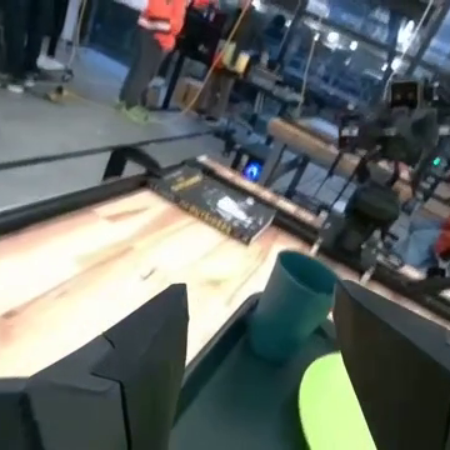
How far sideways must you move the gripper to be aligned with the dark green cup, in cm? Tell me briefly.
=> I'd say 6.0cm to the right.
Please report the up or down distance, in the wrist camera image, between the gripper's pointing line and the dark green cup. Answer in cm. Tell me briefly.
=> 14.7cm down relative to the gripper axis.
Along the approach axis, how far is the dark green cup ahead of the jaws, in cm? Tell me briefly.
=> 25.2cm or so.
